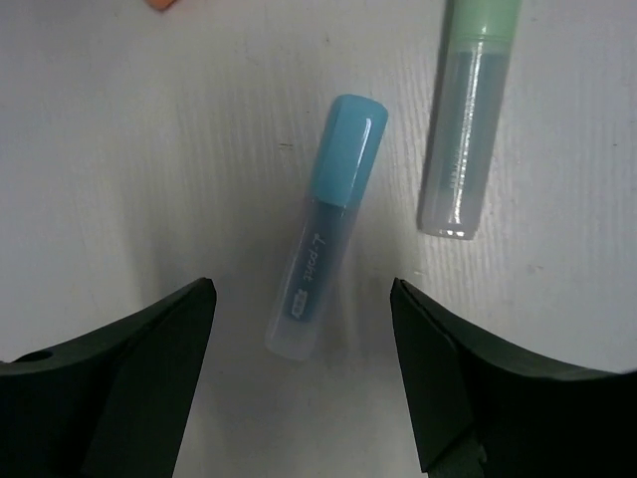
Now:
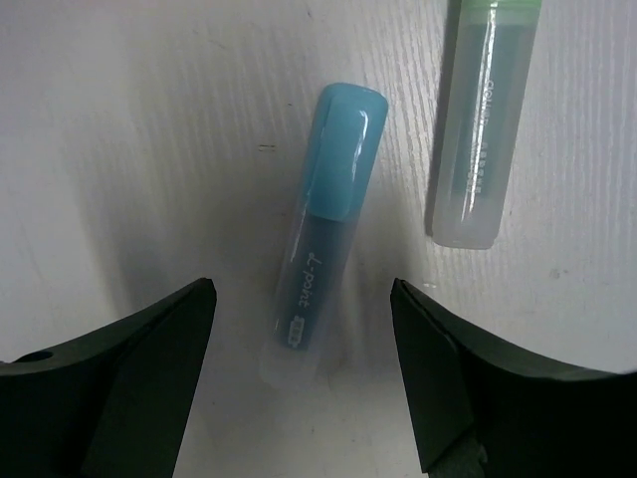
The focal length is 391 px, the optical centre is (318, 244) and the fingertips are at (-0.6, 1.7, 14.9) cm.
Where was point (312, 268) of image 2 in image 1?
[316, 248]
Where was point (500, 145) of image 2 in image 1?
[480, 151]
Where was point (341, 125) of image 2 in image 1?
[348, 127]
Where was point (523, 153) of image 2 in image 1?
[502, 162]
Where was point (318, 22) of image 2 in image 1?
[335, 47]
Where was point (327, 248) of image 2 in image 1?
[331, 231]
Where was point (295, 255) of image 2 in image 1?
[303, 237]
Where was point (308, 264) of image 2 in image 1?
[313, 243]
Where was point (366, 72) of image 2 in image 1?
[372, 88]
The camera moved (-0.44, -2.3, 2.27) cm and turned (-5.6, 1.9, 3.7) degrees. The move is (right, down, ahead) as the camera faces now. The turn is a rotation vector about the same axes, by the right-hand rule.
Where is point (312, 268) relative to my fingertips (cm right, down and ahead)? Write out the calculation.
Same point in image 1: (316, 248)
Lens distortion: small
Without the rotation = (316, 248) rotated by (5.6, -1.9, -3.7) degrees = (302, 210)
Disparity in y = 210 - 268 = -58 px
Pixels from centre = 210 - 244 = -34 px
Depth = (focal length * move down - pixels from centre * move ahead) / disparity = (391 * (-2.3) - (-34) * 2.27) / (-58) = (-899.3 - (-77.18)) / (-58) = -822.12 / (-58) = 14.2 cm
Right of the camera = (x - centre x) * depth / focal length = (312 - 318) * 14.2 / 391 = -0.2 cm
Down from the camera = (y - centre y) * depth / focal length = (268 - 244) * 14.2 / 391 = 0.9 cm
From the fingertips = (right, down, depth) - fingertips = (-0.2, 0.9, 14.2) - (-0.6, 1.7, 14.9) = (0.4, -0.8, -0.7) cm
Between the fingers? maybe
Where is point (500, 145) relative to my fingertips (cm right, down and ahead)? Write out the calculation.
Same point in image 1: (480, 151)
Lens distortion: small
Without the rotation = (480, 151) rotated by (5.6, -1.9, -3.7) degrees = (462, 101)
Disparity in y = 101 - 145 = -44 px
Pixels from centre = 101 - 244 = -143 px
Depth = (focal length * move down - pixels from centre * move ahead) / disparity = (391 * (-2.3) - (-143) * 2.27) / (-44) = (-899.3 - (-324.61)) / (-44) = -574.69 / (-44) = 13.1 cm
Right of the camera = (x - centre x) * depth / focal length = (500 - 318) * 13.1 / 391 = 6.1 cm
Down from the camera = (y - centre y) * depth / focal length = (145 - 244) * 13.1 / 391 = -3.3 cm
From the fingertips = (right, down, depth) - fingertips = (6.1, -3.3, 13.1) - (-0.6, 1.7, 14.9) = (6.7, -5.0, -1.8) cm
Between the fingers? no
